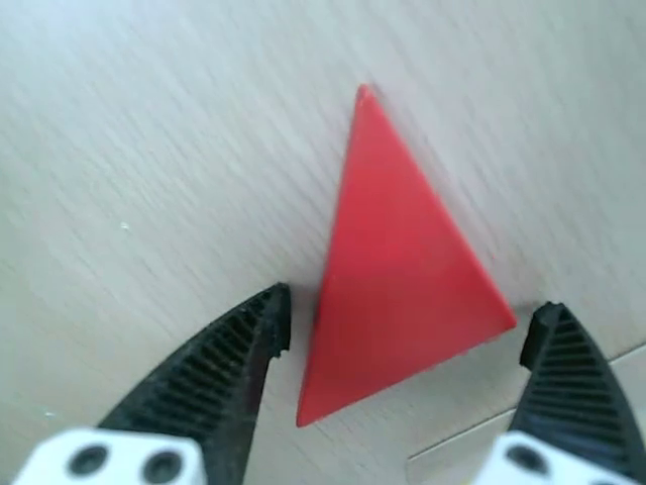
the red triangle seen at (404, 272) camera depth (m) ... 0.112
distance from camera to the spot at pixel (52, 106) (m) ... 0.099
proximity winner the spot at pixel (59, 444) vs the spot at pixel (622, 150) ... spot at pixel (59, 444)
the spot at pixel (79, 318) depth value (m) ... 0.126
